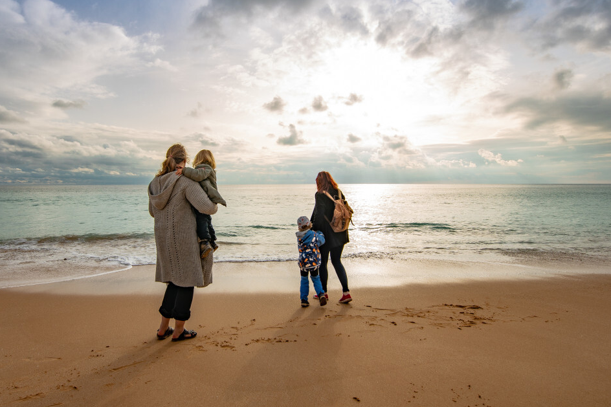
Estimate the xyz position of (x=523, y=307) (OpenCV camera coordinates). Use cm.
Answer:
(361, 173, 634)

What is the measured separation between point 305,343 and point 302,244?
185cm

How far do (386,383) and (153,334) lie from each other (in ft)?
10.1

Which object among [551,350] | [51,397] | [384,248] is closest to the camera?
[51,397]

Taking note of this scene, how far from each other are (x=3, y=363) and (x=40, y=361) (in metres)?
0.40

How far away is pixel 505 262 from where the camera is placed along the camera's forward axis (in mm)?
11193

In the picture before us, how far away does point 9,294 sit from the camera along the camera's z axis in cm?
617

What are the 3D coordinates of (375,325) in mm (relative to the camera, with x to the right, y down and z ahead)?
(965, 1753, 5189)

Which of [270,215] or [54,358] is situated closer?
[54,358]

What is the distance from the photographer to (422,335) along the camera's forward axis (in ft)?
15.9

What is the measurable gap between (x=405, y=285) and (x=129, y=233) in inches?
598

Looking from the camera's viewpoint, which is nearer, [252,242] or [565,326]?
[565,326]

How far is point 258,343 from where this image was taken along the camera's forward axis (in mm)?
4440

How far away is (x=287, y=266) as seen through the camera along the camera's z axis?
9.66 metres

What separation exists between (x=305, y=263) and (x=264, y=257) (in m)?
5.33

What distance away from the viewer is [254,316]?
5.55m

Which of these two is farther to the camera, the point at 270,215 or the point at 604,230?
the point at 270,215

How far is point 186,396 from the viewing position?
3.20 m

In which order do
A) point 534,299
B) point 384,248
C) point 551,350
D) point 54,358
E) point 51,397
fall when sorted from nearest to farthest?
point 51,397 → point 54,358 → point 551,350 → point 534,299 → point 384,248

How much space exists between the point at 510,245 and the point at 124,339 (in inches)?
593

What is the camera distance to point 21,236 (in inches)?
611

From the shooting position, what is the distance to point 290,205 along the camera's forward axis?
1664 inches

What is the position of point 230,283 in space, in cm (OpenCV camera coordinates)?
(-174, 180, 758)
